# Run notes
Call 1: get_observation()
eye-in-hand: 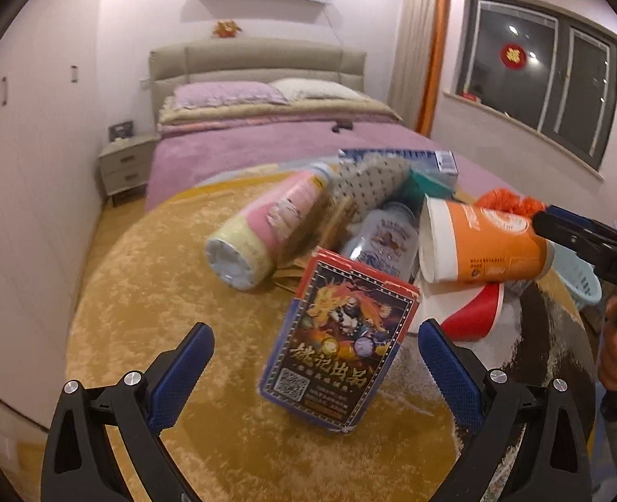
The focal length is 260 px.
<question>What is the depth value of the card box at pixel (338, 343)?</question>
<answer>roughly 119 millimetres</answer>
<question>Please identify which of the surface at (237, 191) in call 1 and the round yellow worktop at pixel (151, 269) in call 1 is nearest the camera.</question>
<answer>the round yellow worktop at pixel (151, 269) in call 1</answer>
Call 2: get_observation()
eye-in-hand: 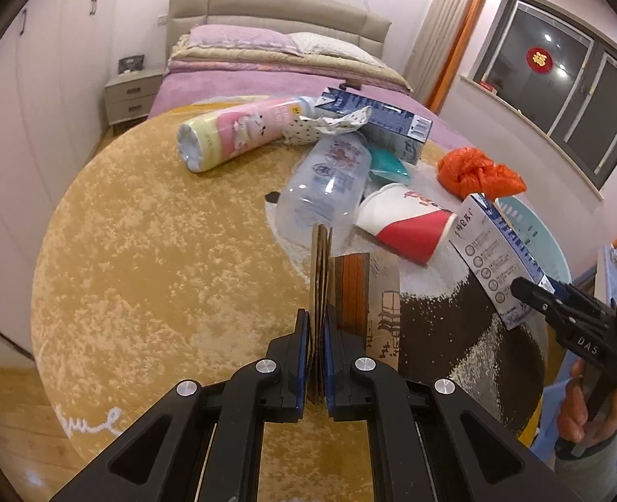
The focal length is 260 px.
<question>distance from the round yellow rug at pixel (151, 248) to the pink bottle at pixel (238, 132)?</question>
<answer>roughly 122 millimetres</answer>
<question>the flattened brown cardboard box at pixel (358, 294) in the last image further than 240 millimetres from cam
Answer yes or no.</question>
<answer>no</answer>
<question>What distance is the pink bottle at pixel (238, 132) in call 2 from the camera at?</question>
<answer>roughly 202 millimetres</answer>
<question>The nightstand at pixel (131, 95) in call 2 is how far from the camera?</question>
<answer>roughly 1242 millimetres</answer>
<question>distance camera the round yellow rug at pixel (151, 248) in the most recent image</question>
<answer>roughly 160 millimetres</answer>
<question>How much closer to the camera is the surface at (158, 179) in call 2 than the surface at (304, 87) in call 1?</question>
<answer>1317 millimetres</answer>
